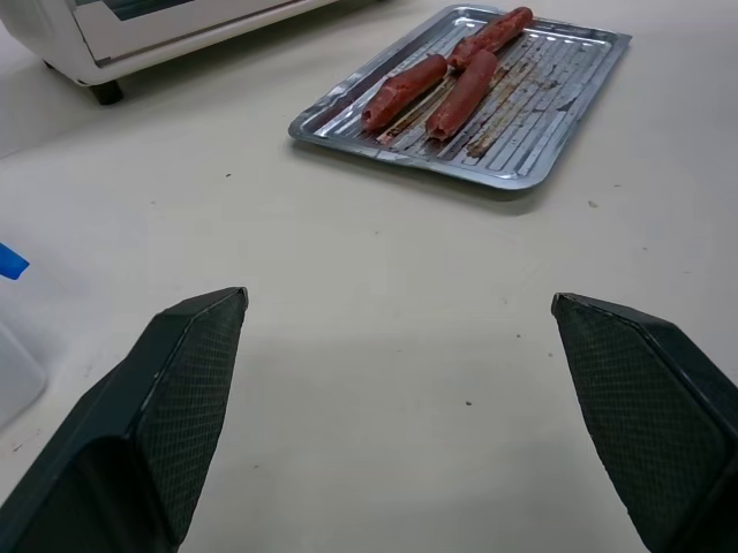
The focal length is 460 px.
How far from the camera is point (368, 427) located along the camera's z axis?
126 millimetres

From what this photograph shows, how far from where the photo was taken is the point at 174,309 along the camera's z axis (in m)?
0.08

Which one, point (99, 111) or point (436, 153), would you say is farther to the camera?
point (99, 111)

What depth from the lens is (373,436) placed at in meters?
0.12

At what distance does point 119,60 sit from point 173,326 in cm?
28.1

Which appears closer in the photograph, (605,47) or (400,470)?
(400,470)

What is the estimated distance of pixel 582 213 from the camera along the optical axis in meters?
0.19

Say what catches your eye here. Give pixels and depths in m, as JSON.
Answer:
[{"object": "tray", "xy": [542, 161], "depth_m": 0.204}]

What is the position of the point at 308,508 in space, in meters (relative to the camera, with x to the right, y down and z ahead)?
(-0.014, 0.056, 0.108)

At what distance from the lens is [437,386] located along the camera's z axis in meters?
0.13

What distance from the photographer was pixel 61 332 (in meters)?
0.16

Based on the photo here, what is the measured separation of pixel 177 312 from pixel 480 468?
0.08m

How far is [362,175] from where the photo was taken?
0.739ft

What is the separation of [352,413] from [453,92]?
19.3 cm

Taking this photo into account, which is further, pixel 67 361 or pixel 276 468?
pixel 67 361

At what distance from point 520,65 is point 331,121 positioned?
0.447ft

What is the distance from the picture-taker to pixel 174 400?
0.215 feet

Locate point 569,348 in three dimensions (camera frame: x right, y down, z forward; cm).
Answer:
(4.4, 1.5, 9.8)
